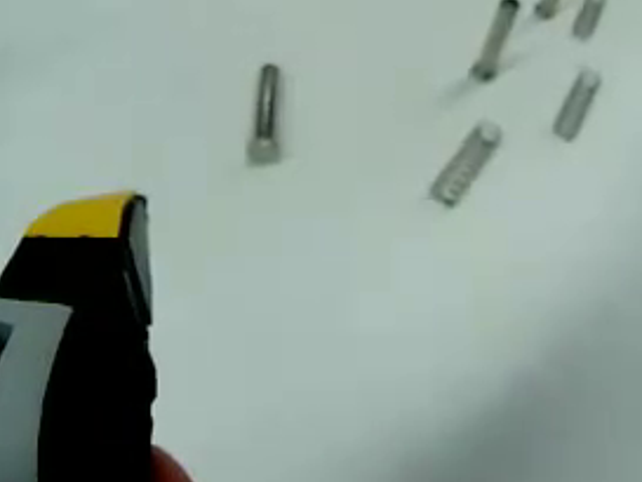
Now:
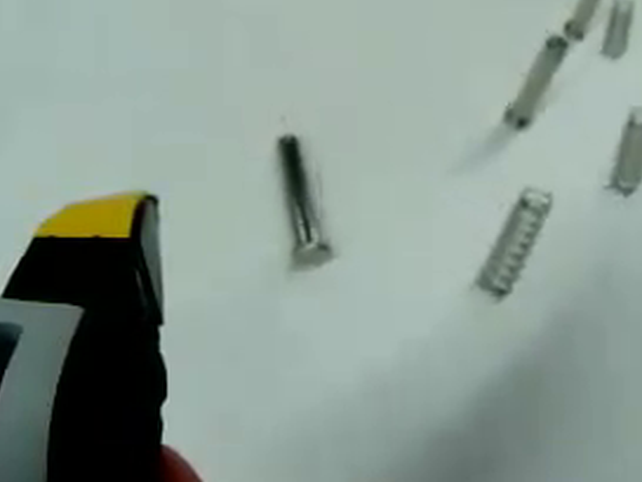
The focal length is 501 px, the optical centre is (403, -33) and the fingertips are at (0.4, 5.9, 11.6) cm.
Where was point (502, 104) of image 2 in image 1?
[470, 62]
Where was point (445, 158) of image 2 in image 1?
[414, 101]
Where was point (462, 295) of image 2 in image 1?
[416, 204]
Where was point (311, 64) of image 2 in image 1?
[309, 25]
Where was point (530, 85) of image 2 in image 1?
[491, 42]
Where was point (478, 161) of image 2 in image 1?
[443, 104]
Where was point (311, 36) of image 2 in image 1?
[312, 3]
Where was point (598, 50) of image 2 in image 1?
[567, 30]
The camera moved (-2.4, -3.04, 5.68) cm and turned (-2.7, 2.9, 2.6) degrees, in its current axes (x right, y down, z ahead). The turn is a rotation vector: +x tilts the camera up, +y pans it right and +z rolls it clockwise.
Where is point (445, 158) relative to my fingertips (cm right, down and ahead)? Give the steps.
Same point in image 1: (414, 101)
Lens distortion: too large to triangulate
Estimated depth ≈ 22.6 cm
Right of the camera ≈ 2.0 cm
Down from the camera ≈ 9.1 cm
From the fingertips = (right, down, depth) − fingertips = (2.0, 9.1, 22.6) − (0.4, 5.9, 11.6) = (1.6, 3.2, 11.0) cm
If I closed now, would that point be between the fingertips? no
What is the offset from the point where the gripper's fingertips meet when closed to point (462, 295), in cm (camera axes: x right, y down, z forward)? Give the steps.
Same point in image 1: (416, 204)
Lens distortion: too large to triangulate
Estimated depth ≈ 17.2 cm
Right of the camera ≈ 2.4 cm
Down from the camera ≈ 13.4 cm
From the fingertips = (right, down, depth) − fingertips = (2.4, 13.4, 17.2) − (0.4, 5.9, 11.6) = (2.0, 7.5, 5.6) cm
If I closed now, would that point be between the fingertips? no
